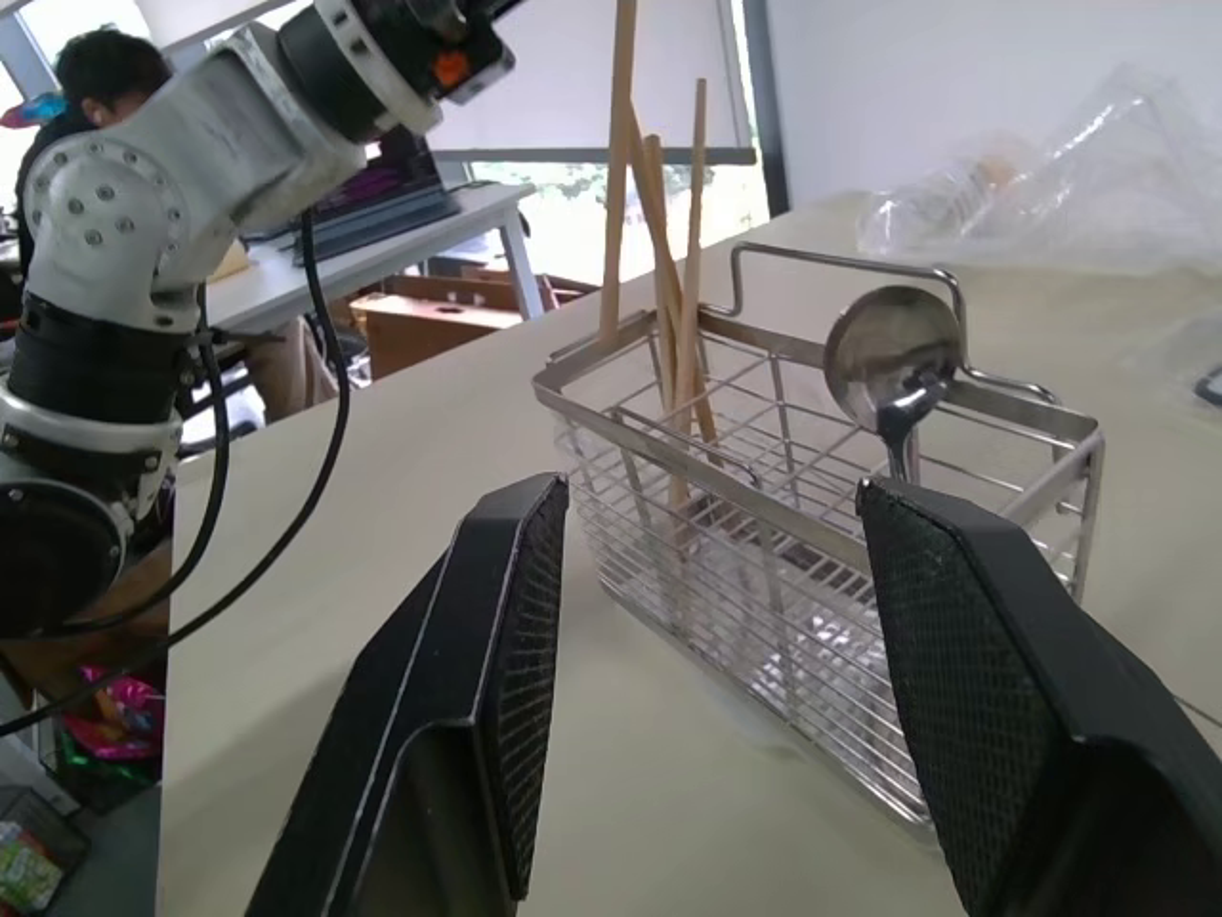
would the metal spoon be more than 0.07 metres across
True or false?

false

